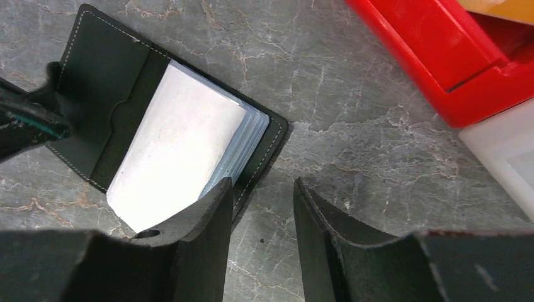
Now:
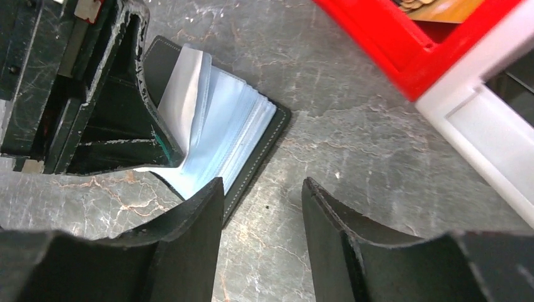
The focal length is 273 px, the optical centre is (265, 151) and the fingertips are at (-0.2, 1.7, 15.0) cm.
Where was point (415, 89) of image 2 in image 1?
[465, 117]
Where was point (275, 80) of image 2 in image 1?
[265, 79]
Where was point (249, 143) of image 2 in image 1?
[236, 166]
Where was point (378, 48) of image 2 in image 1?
[415, 54]
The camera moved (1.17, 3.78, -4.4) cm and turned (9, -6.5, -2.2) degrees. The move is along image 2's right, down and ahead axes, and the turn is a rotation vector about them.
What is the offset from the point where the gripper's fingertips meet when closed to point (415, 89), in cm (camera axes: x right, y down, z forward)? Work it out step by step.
Same point in image 1: (465, 117)
Lens distortion: small
With the camera's turn undone = (465, 117) rotated by (-9, 6.5, 2.2) degrees = (516, 168)
Disparity in x = 516 - 415 = 101 px
Pixels from centre = 516 - 265 = 251 px
Depth = (focal length × move right - pixels from centre × move ahead) / disparity = (273 × 1.17 - 251 × (-4.4)) / 101 = (319.41 - (-1104.4)) / 101 = 1423.81 / 101 = 14.1 cm
Right of the camera = (x - centre x) × depth / focal length = (415 - 265) × 14.1 / 273 = 7.7 cm
Down from the camera = (y - centre y) × depth / focal length = (89 - 151) × 14.1 / 273 = -3.2 cm
Offset = (right, down, depth) - fingertips = (7.7, -3.2, 14.1) - (-0.2, 1.7, 15.0) = (7.9, -4.9, -0.9) cm
Would the fingertips close on that exact spot? no
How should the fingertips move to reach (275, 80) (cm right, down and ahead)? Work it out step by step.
Same point in image 1: (265, 79)
Lens distortion: small
With the camera's turn undone = (265, 79) rotated by (-9, 6.5, 2.2) degrees = (298, 124)
Disparity in y = 124 - 80 = 44 px
Pixels from centre = 124 - 151 = -27 px
Depth = (focal length × move down - pixels from centre × move ahead) / disparity = (273 × 3.78 - (-27) × (-4.4)) / 44 = (1031.94 - 118.8) / 44 = 913.14 / 44 = 20.8 cm
Right of the camera = (x - centre x) × depth / focal length = (275 - 265) × 20.8 / 273 = 0.8 cm
Down from the camera = (y - centre y) × depth / focal length = (80 - 151) × 20.8 / 273 = -5.4 cm
Offset = (right, down, depth) - fingertips = (0.8, -5.4, 20.8) - (-0.2, 1.7, 15.0) = (1.0, -7.1, 5.8) cm
Would the fingertips close on that exact spot? no
